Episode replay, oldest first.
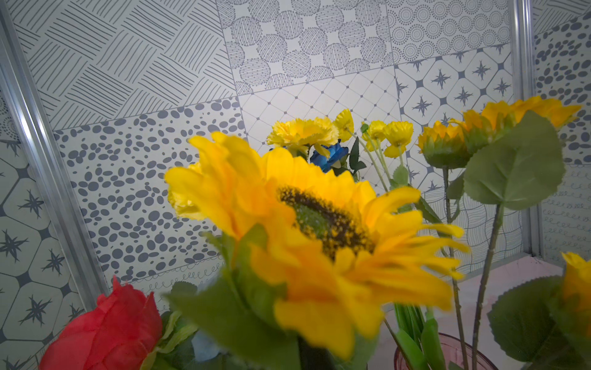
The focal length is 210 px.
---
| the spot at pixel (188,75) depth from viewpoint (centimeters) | 46 |
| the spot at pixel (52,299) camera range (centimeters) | 38 |
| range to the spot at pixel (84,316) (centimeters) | 13 |
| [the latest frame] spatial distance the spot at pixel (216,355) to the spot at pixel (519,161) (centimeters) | 30 |
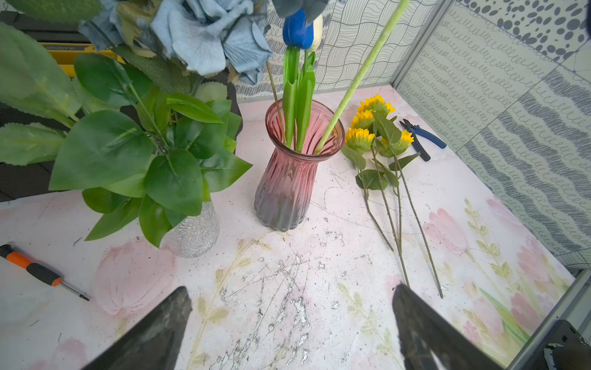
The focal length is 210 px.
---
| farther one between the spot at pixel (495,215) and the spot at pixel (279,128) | spot at pixel (495,215) |
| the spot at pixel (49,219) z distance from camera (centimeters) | 33 |
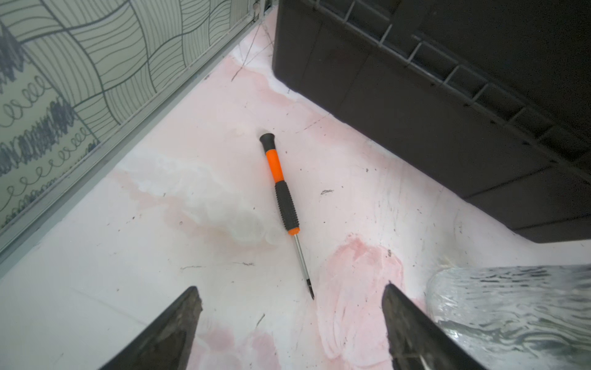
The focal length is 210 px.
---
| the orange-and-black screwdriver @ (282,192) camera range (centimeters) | 19 |
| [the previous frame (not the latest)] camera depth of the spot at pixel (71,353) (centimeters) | 26 |
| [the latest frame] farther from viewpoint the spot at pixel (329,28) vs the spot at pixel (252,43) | spot at pixel (252,43) |
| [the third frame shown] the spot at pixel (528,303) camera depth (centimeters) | 13 |
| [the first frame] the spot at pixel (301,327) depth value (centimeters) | 7 |
